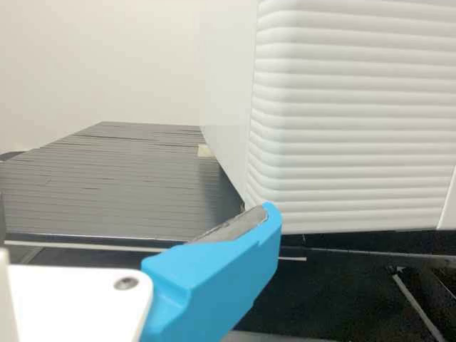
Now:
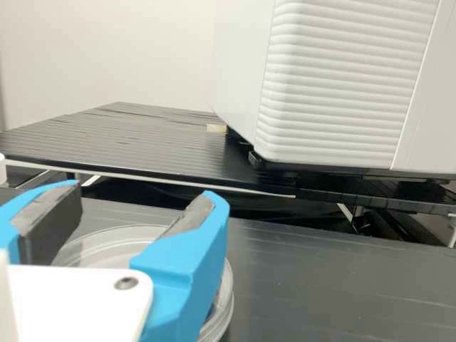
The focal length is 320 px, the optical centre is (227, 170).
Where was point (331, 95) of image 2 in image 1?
[350, 141]
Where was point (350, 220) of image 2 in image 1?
hidden
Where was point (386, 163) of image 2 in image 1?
[430, 222]
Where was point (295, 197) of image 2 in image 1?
[306, 259]
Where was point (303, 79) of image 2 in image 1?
[307, 122]
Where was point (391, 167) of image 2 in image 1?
[438, 227]
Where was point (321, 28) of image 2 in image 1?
[330, 48]
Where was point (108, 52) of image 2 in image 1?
[88, 67]
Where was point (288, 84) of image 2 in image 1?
[286, 130]
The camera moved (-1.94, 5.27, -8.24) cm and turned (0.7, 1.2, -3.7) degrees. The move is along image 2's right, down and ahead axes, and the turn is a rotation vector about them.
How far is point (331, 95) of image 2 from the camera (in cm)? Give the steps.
In image 1: (350, 141)
Lens distortion: small
Without the rotation = (350, 141) rotated by (-0.7, -1.2, 3.7) degrees = (344, 153)
Disparity in y = 153 - 95 = 58 px
Pixels from centre = 153 - 170 = -17 px
Depth = (focal length * move down - pixels from centre * move ahead) / disparity = (320 * 5.27 - (-17) * (-8.24)) / 58 = (1686.4 - 140.08) / 58 = 1546.32 / 58 = 26.7 cm
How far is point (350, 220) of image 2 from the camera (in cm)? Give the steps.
In image 1: hidden, so can't triangulate
Depth by eye ~ 63.2 cm
